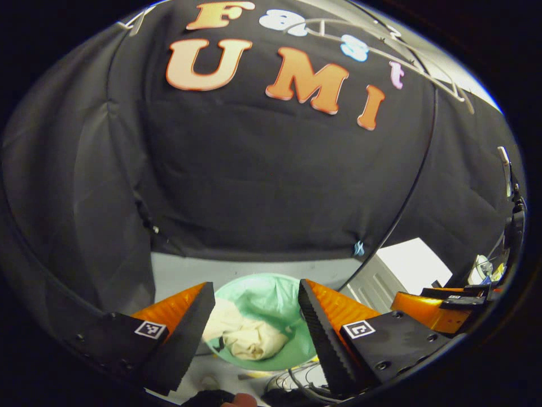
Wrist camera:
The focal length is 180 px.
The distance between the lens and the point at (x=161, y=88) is 494 mm.
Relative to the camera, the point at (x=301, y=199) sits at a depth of 930 mm.
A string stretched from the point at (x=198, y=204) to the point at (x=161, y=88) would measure 672 mm.
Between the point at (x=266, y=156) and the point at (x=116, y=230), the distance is 749 mm.
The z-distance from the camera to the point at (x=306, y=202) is 943 mm.
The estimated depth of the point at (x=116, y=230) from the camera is 527 mm.
